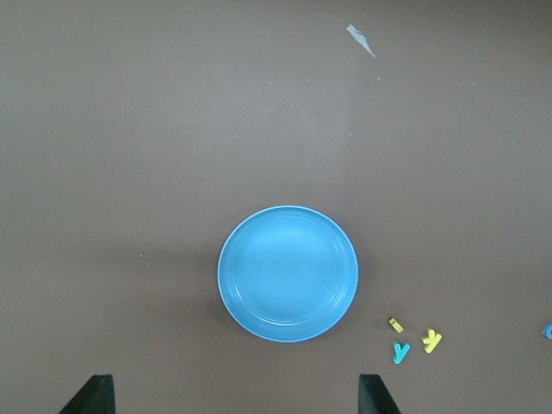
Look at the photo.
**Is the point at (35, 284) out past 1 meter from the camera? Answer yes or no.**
No

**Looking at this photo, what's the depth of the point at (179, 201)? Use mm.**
588 millimeters

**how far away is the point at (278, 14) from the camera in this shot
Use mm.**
576 millimeters

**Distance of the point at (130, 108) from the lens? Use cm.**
57.5 centimeters

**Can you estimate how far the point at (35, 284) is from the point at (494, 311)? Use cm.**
68.5 centimeters

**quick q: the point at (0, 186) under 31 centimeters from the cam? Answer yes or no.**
No

